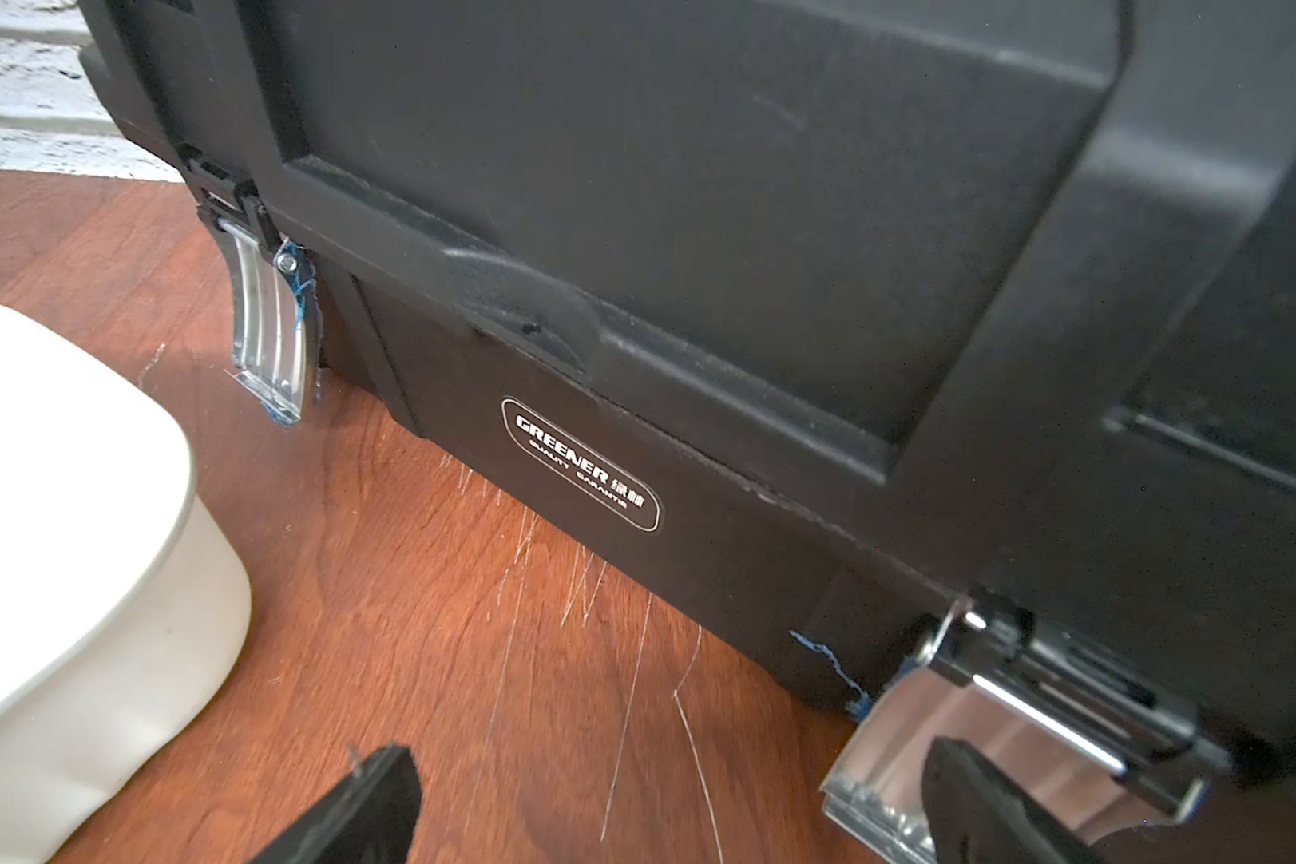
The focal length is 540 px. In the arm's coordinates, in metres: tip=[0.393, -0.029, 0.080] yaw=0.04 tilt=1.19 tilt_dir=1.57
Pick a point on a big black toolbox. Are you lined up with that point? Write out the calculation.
Big black toolbox: pixel (953, 327)
Spot straight below the gripper: (655, 848)
Offset right in the picture ≈ 0.031 m
Offset up in the picture ≈ 0.037 m
Picture right, in the arm's axes = (cos(yaw), sin(yaw)) = (cos(0.04), sin(0.04)) = (0.999, 0.040)
Picture up, in the arm's axes = (-sin(yaw), cos(yaw)) = (-0.040, 0.999)
Move = offset right · picture right + offset up · picture up = 0.031 · (0.999, 0.040) + 0.037 · (-0.040, 0.999) = (0.029, 0.038) m
Goal = tip + move = (0.393, -0.029) + (0.029, 0.038) = (0.422, 0.009) m
Length of the move = √(0.029² + 0.038²) = 0.048 m
Lined up (within 0.02 m)? 0.048 ≥ 0.02, so no
